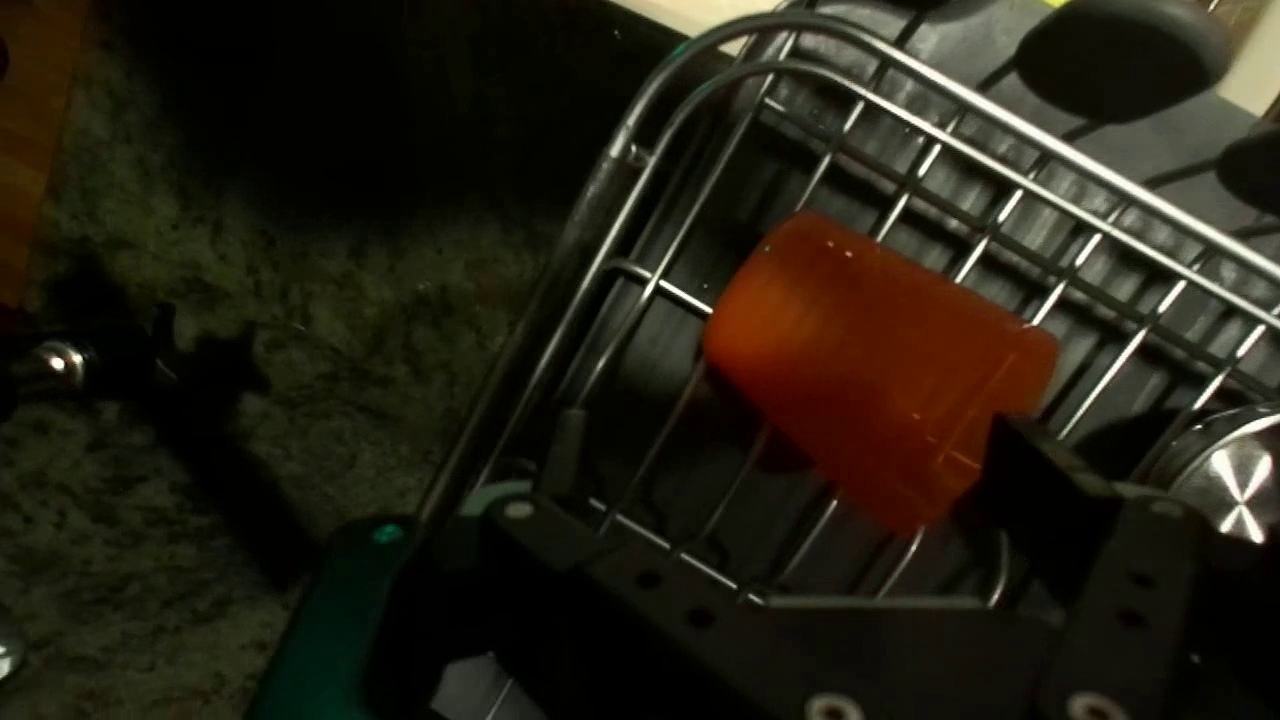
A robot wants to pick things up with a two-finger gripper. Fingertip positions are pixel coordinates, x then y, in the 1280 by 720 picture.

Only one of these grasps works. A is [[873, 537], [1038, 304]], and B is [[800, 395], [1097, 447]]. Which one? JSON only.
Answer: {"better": "A", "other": "slips"}

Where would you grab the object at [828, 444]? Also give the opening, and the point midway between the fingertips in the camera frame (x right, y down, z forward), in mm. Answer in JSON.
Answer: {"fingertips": [[835, 520], [988, 267]], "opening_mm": 90, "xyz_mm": [81, 11, 224]}

